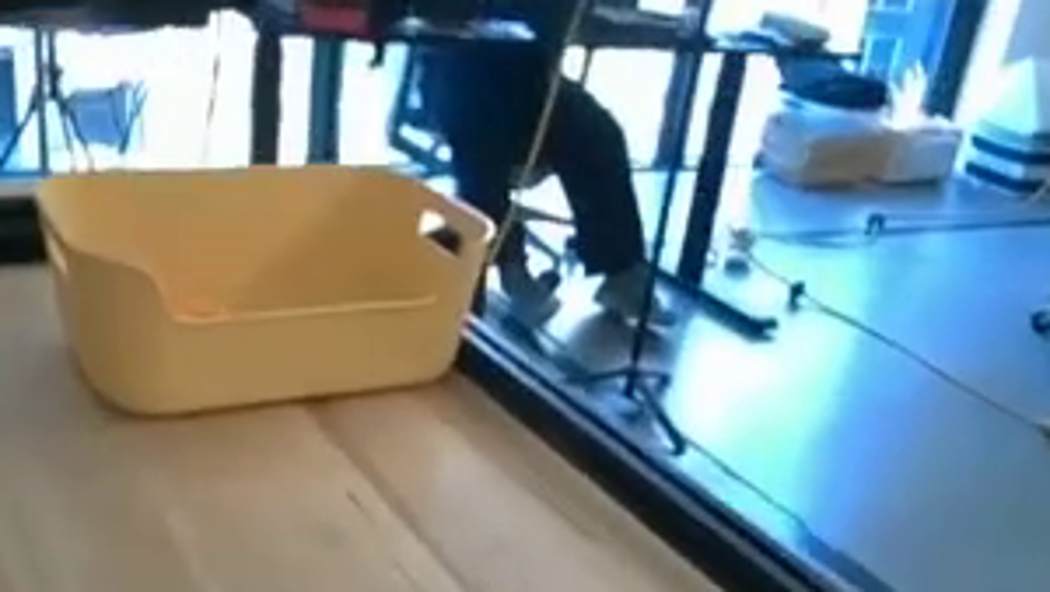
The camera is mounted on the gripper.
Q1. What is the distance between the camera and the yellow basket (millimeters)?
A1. Depth: 504 mm.

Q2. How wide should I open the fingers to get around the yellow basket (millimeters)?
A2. Something like 192 mm.

